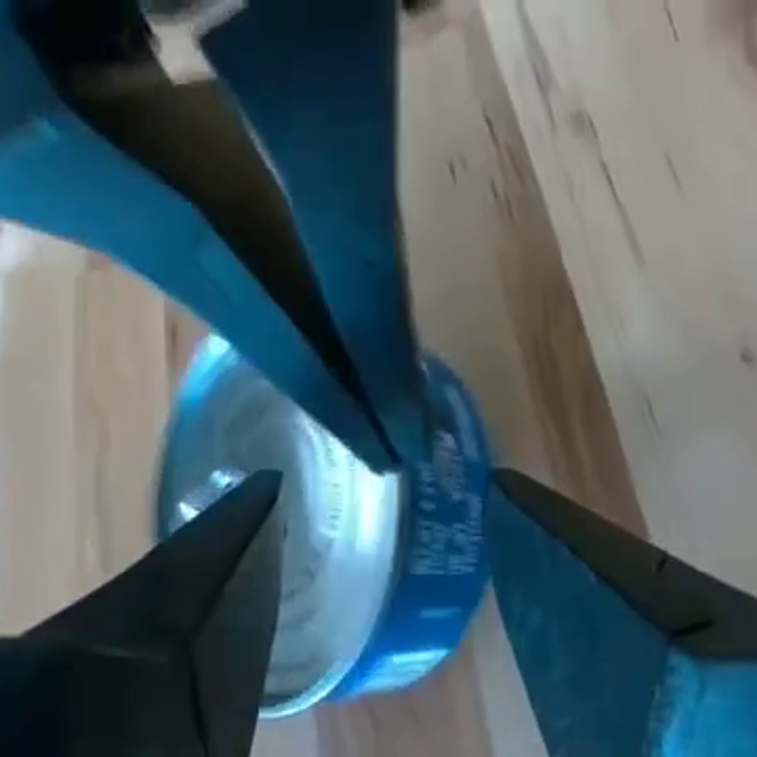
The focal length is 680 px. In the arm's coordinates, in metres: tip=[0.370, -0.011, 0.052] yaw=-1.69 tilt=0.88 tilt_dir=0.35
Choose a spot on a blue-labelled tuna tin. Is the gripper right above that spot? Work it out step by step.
Blue-labelled tuna tin: pixel (383, 539)
Going straight down, the gripper lands at: (426, 519)
Error right in the picture: about -0.008 m
Error up in the picture: about -0.003 m
Picture right, in the arm's axes = (cos(yaw), sin(yaw)) = (cos(-1.69), sin(-1.69)) = (-0.119, -0.993)
Picture up, in the arm's axes = (-sin(yaw), cos(yaw)) = (0.993, -0.119)
Move = error right * picture right + error up * picture up = -0.008 * (-0.119, -0.993) + (-0.003) * (0.993, -0.119) = (-0.002, 0.008) m
Goal = tip + move = (0.370, -0.011) + (-0.002, 0.008) = (0.368, -0.003) m
Distance to move = sqrt((-0.002)^2 + 0.008^2) = 0.008 m
Lined up (within 0.02 m)? 0.008 < 0.02, so yes
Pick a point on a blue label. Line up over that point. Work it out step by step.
Blue label: pixel (440, 549)
Going straight down, the gripper lands at: (426, 519)
Error right in the picture: about -0.001 m
Error up in the picture: about -0.004 m
Picture right, in the arm's axes = (cos(yaw), sin(yaw)) = (cos(-1.69), sin(-1.69)) = (-0.119, -0.993)
Picture up, in the arm's axes = (-sin(yaw), cos(yaw)) = (0.993, -0.119)
Move = error right * picture right + error up * picture up = -0.001 * (-0.119, -0.993) + (-0.004) * (0.993, -0.119) = (-0.004, 0.001) m
Goal = tip + move = (0.370, -0.011) + (-0.004, 0.001) = (0.366, -0.010) m
Distance to move = sqrt((-0.004)^2 + 0.001^2) = 0.004 m
Lined up already (within 0.02 m)? 0.004 < 0.02, so yes
